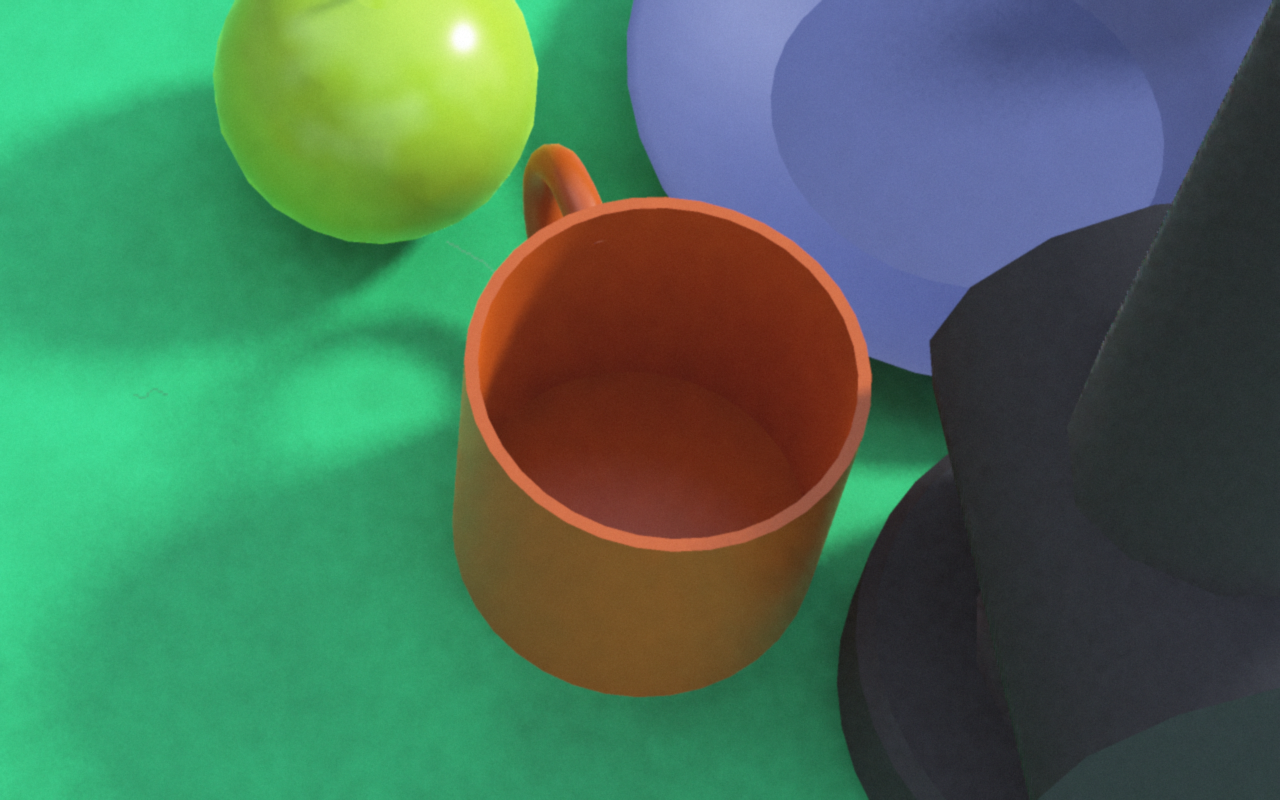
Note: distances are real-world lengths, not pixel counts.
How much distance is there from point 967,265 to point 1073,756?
0.693 ft

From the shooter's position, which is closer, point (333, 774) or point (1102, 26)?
point (333, 774)

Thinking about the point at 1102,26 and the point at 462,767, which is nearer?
the point at 462,767

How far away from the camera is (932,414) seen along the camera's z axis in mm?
673

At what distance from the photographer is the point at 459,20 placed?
2.072ft

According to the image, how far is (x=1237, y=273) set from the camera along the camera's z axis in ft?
1.43

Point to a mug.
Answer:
(650, 433)

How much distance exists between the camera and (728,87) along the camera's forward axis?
0.71 metres

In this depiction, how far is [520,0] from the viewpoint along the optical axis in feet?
2.38

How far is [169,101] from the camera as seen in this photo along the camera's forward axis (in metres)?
0.70

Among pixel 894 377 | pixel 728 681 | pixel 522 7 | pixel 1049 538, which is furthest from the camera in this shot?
pixel 522 7

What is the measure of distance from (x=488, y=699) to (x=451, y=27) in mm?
163

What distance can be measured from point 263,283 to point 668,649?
15.4 cm

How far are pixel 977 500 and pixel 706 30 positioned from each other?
0.21 metres

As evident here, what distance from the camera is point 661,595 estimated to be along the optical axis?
576mm

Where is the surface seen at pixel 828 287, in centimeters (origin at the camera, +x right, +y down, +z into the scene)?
(4.3, -2.6, 59.4)

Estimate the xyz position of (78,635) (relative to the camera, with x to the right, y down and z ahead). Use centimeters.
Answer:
(-13.4, 5.6, 62.0)

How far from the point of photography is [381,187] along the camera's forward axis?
63.3 centimetres
